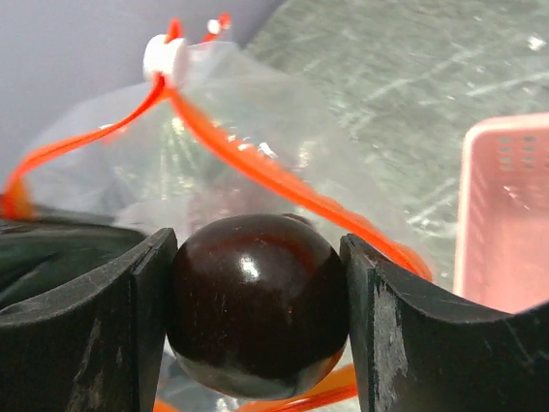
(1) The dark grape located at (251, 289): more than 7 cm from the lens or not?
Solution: yes
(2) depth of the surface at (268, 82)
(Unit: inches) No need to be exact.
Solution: Around 20 in.
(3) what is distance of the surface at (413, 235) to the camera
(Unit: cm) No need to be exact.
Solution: It's 35 cm away.
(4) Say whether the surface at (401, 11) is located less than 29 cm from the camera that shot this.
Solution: no
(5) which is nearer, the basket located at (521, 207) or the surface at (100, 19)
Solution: Pretty sure it's the basket located at (521, 207).
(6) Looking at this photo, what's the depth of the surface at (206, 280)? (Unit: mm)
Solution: That's 116 mm.
